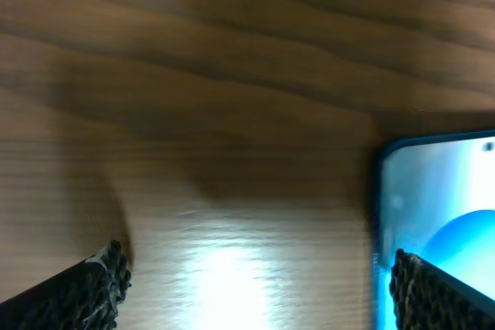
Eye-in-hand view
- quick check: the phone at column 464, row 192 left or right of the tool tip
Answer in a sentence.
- The phone at column 464, row 192 lies to the gripper's right.
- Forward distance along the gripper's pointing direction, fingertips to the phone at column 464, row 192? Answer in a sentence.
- The forward offset of the phone at column 464, row 192 from the gripper's fingertips along the approach axis is 16 millimeters.
